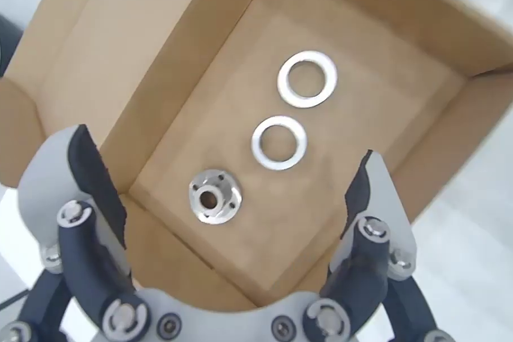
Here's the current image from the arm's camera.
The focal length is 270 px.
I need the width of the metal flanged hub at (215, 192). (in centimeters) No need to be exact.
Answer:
5
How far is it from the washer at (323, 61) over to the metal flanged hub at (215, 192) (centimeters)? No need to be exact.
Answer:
16
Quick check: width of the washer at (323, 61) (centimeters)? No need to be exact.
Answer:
5
